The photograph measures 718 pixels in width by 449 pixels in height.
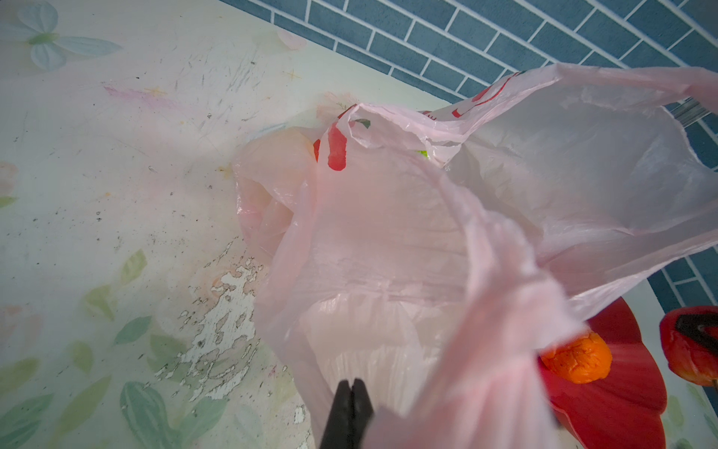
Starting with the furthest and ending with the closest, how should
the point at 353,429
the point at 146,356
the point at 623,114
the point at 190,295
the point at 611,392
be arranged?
the point at 611,392, the point at 190,295, the point at 146,356, the point at 623,114, the point at 353,429

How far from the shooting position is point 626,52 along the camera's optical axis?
0.512 metres

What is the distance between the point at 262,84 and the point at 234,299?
0.318 m

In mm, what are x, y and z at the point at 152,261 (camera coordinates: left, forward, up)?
(186, 235, -18)

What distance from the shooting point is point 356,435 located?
66mm

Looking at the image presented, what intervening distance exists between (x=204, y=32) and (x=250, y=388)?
487 mm

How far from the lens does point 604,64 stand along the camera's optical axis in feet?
1.744

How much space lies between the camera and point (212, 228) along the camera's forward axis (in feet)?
0.878

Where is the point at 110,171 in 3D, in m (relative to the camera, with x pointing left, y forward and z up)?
(0.247, 0.257, 0.067)

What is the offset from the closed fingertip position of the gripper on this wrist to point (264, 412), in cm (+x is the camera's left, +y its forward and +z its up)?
(7.4, 12.1, -8.7)

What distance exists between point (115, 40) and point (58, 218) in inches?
10.08

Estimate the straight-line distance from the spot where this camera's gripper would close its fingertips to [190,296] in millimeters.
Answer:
204

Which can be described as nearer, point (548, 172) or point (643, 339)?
point (548, 172)

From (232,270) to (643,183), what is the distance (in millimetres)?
345

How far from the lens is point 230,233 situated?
272 millimetres

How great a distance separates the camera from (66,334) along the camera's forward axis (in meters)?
0.195

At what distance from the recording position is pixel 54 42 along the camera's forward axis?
0.984ft

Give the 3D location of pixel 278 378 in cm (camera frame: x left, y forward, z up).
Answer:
(6.6, 23.0, -11.8)

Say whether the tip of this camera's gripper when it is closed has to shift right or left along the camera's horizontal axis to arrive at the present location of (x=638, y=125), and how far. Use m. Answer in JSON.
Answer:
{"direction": "right", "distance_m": 0.195}

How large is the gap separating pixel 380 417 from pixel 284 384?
0.178 m

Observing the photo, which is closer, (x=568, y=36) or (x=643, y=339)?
(x=643, y=339)

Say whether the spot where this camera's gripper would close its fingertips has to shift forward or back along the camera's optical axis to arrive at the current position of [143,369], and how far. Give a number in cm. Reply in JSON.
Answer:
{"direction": "forward", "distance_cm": 10.6}

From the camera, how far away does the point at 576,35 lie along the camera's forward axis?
49.1 cm

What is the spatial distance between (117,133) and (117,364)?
0.230 metres

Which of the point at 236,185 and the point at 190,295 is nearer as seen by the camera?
the point at 190,295

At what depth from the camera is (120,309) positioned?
0.698 feet

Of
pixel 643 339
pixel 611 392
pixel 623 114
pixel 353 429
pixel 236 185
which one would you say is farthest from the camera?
pixel 643 339
